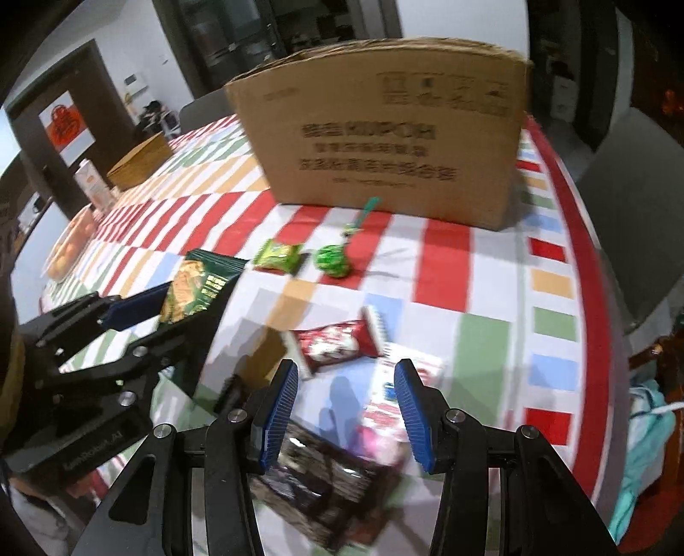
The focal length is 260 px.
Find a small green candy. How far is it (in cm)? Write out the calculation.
Location: (331, 259)
Edge pixels: (326, 245), (335, 277)
Size in the image = √((335 − 326)² + (277 − 245)²) = 33 px
Real size ≈ 2.5 cm
Distance = focal length × real size ÷ size in the image = 260 × 2.5 ÷ 33 = 19.7 cm
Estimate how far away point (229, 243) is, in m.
0.263
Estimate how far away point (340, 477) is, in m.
0.109
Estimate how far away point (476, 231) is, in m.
0.206
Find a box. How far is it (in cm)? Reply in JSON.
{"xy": [417, 124], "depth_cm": 14.7}
